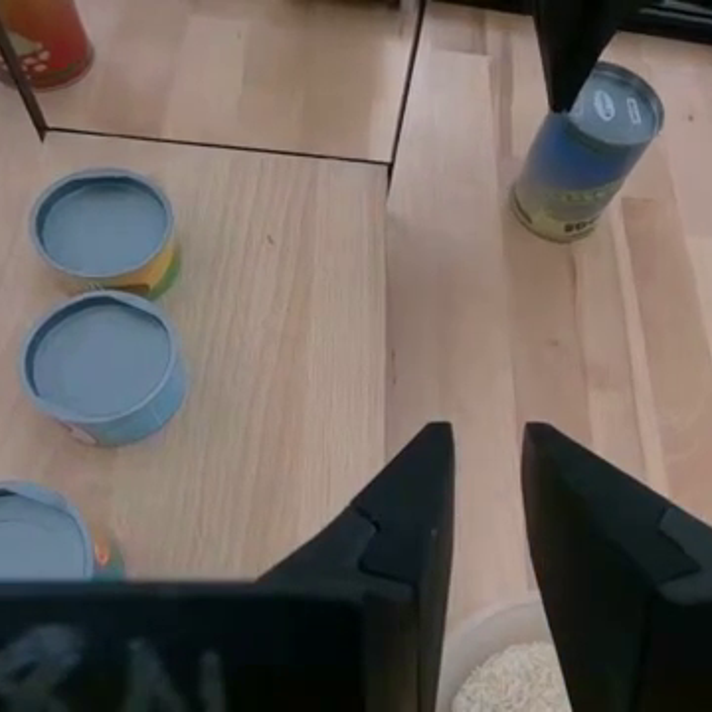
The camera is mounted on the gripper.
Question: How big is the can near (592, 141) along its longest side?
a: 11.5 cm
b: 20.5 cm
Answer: a

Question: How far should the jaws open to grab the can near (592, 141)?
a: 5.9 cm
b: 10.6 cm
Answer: a

